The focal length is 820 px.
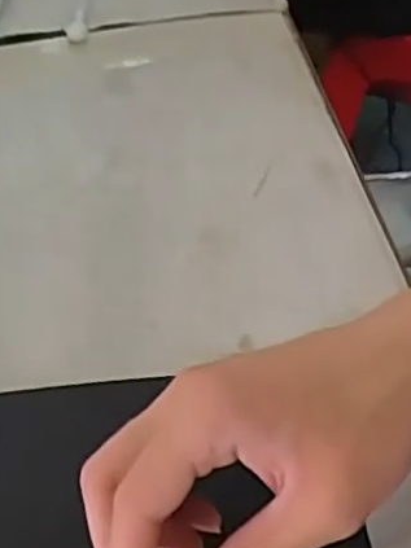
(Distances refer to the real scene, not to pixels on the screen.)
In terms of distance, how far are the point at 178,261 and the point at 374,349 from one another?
0.173 metres

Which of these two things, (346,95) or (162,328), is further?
(346,95)

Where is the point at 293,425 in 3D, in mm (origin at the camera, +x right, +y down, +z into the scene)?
(29, 50, 273)

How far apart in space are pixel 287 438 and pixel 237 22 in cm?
36.7

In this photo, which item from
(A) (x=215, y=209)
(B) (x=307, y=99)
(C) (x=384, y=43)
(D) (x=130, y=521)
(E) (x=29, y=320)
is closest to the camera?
(D) (x=130, y=521)

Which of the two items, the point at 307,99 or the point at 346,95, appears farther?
the point at 346,95

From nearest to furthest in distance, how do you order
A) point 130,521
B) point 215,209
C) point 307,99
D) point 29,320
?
point 130,521
point 29,320
point 215,209
point 307,99

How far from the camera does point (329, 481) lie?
0.896 ft

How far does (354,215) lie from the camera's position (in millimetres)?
477

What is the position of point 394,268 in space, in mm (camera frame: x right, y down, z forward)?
(106, -3, 465)

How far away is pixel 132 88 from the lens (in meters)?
0.530

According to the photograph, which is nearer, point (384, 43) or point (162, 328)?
point (162, 328)

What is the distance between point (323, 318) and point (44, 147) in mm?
191

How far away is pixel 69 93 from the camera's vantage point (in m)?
0.518

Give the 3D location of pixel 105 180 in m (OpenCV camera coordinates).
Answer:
(-0.059, -0.055, 0.477)

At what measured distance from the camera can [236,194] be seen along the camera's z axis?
0.470 meters

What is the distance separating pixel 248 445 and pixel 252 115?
275mm

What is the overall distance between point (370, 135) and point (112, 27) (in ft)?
2.005

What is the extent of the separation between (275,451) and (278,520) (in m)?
0.023

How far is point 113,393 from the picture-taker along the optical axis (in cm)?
39.0

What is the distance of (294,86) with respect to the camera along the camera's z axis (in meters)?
0.528

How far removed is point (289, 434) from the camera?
0.893 ft

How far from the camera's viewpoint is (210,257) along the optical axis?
450mm
